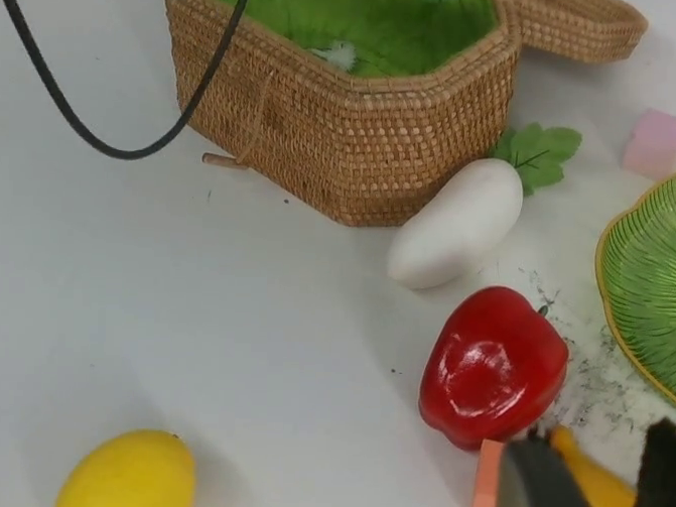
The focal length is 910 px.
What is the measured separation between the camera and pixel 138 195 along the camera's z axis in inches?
28.29

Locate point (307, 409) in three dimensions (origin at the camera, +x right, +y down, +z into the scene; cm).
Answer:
(-1.9, 9.9, 57.5)

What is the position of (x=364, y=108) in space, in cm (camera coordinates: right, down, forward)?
(1.6, -9.4, 60.1)

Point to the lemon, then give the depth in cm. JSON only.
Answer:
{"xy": [125, 501], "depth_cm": 47.0}

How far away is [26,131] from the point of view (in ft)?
2.556

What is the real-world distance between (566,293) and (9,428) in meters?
0.382

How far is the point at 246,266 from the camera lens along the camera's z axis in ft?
2.175

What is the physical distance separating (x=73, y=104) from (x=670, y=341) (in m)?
0.522

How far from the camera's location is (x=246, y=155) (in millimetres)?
717

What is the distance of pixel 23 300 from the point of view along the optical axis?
0.642m

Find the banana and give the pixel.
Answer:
[600,497]

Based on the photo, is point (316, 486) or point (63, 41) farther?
point (63, 41)

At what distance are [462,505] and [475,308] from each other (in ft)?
0.370

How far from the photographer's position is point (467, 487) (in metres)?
0.537

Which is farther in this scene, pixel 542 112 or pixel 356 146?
pixel 542 112

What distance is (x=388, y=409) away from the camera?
0.575 metres

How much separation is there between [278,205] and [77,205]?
6.35 inches

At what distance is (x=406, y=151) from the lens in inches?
24.75

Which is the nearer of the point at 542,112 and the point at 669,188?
the point at 669,188
